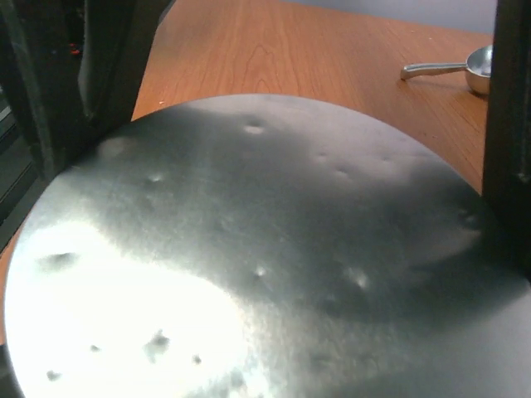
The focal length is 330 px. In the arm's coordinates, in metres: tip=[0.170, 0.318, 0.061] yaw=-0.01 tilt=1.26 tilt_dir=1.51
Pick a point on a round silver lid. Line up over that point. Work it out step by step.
Round silver lid: at (251, 246)
Where the gripper would land: (269, 313)
Gap right in the image ≈ -0.010 m
Gap up in the image ≈ -0.013 m (measured parallel to the ground, though from here the point appears above the landing spot)
Image right, in the arm's axes = (cos(yaw), sin(yaw)) = (cos(-0.01), sin(-0.01)) = (1.000, -0.010)
Image up, in the arm's axes = (-sin(yaw), cos(yaw)) = (0.010, 1.000)
Move = gap right · image right + gap up · image up = -0.010 · (1.000, -0.010) + (-0.013) · (0.010, 1.000) = (-0.010, -0.013) m
Goal = tip + move = (0.170, 0.318) + (-0.010, -0.013) = (0.160, 0.305) m
Distance to move = √((-0.010)² + (-0.013)²) = 0.016 m
Lined up before moving (within 0.02 m)? 0.016 < 0.02, so yes
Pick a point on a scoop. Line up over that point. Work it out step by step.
Scoop: at (476, 66)
Where the gripper would land: (269, 313)
Gap right in the image ≈ 0.229 m
Gap up in the image ≈ 0.309 m
Image right, in the arm's axes = (cos(yaw), sin(yaw)) = (cos(-0.01), sin(-0.01)) = (1.000, -0.010)
Image up, in the arm's axes = (-sin(yaw), cos(yaw)) = (0.010, 1.000)
Move = gap right · image right + gap up · image up = 0.229 · (1.000, -0.010) + 0.309 · (0.010, 1.000) = (0.232, 0.307) m
Goal = tip + move = (0.170, 0.318) + (0.232, 0.307) = (0.402, 0.625) m
Distance to move = √(0.232² + 0.307²) = 0.385 m
Lined up before moving (within 0.02 m)? 0.385 ≥ 0.02, so no
